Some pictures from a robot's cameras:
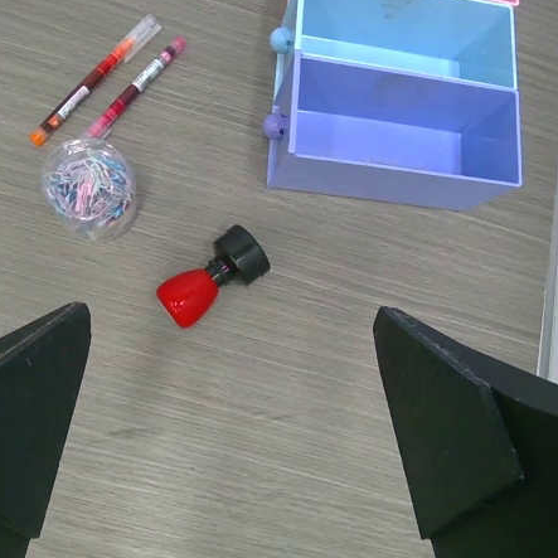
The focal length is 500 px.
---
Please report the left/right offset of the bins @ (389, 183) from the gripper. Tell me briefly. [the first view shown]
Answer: About 11.0 cm right, I think.
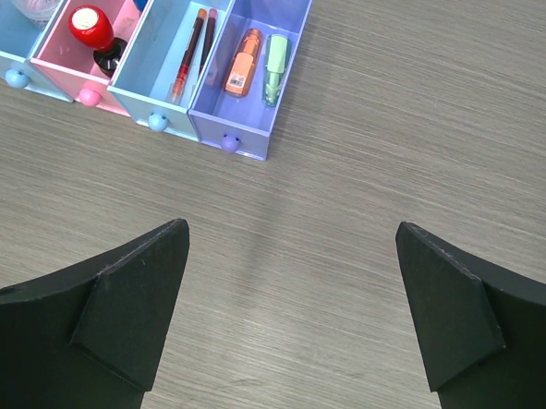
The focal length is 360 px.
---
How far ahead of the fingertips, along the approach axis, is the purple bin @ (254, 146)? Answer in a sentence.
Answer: That'd be 17.9 cm.
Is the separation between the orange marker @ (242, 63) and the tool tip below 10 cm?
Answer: no
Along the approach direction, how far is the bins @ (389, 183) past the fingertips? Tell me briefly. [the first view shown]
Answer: Approx. 18.4 cm.
